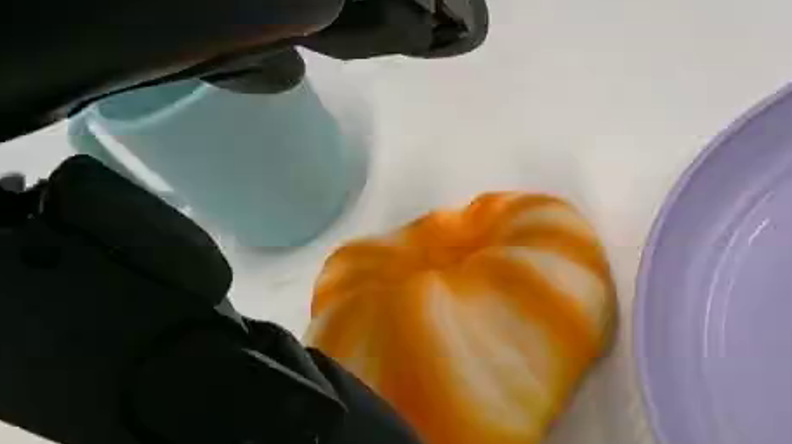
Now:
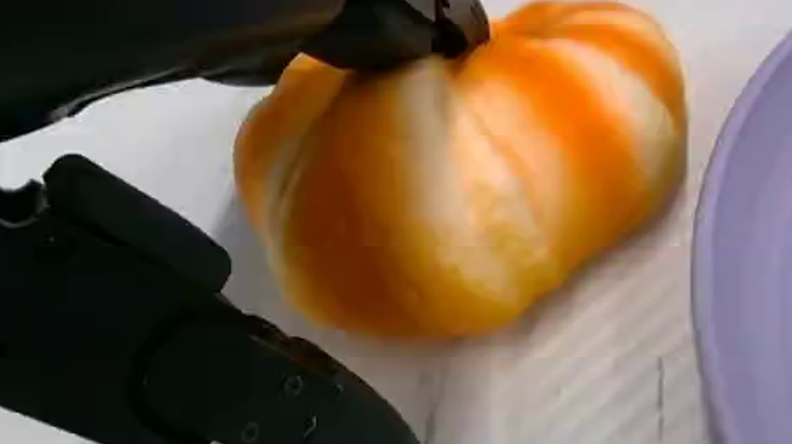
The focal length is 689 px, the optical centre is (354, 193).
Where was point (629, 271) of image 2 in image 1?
[600, 382]
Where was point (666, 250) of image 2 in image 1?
[620, 362]
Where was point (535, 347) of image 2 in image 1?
out of view
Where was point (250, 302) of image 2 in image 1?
out of view
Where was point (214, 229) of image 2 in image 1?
hidden
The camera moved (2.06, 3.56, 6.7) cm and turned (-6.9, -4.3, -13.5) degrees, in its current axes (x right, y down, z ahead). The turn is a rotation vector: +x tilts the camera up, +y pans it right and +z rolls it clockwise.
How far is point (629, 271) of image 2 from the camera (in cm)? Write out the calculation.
Match in image 1: (600, 382)
Lens distortion: small
Without the rotation = (600, 382) rotated by (6.9, 4.3, 13.5) degrees = (609, 357)
Shift in y = 357 - 271 = 86 px
Pixels from centre = 357 - 193 = 164 px
Depth = (focal length · move down - pixels from centre · move ahead) / shift = (689 · 3.56 - 164 · 6.7) / 86 = (2452.84 - 1098.8) / 86 = 1354.04 / 86 = 15.7 cm
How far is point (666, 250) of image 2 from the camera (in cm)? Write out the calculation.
Match in image 1: (620, 362)
Lens distortion: small
Without the rotation = (620, 362) rotated by (6.9, 4.3, 13.5) degrees = (635, 344)
Shift in y = 344 - 250 = 94 px
Pixels from centre = 344 - 193 = 151 px
Depth = (focal length · move down - pixels from centre · move ahead) / shift = (689 · 3.56 - 151 · 6.7) / 94 = (2452.84 - 1011.7) / 94 = 1441.14 / 94 = 15.3 cm
